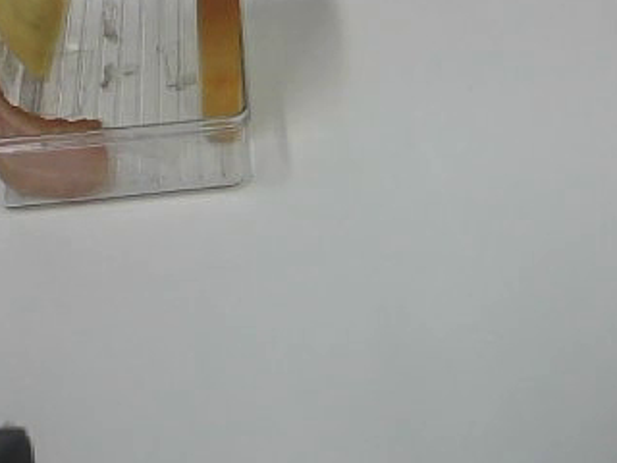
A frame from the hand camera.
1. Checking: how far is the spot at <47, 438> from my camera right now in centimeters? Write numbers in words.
Thirty-eight centimetres
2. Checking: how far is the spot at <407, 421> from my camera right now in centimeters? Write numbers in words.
Thirty-eight centimetres
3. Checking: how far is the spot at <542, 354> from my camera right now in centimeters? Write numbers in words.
Forty centimetres
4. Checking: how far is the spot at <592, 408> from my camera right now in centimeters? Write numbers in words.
Thirty-eight centimetres
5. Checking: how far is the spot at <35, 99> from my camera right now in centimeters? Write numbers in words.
Fifty-one centimetres
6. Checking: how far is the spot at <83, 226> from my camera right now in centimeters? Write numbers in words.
Forty-six centimetres
